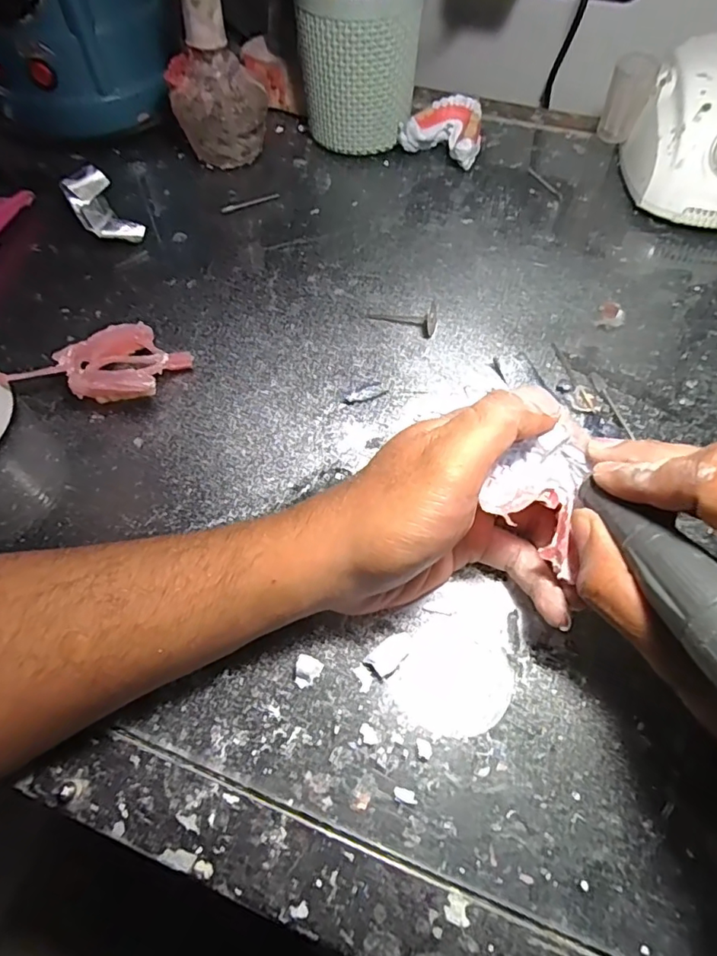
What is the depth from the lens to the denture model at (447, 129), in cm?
45.0
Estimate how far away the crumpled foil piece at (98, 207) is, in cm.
39.1
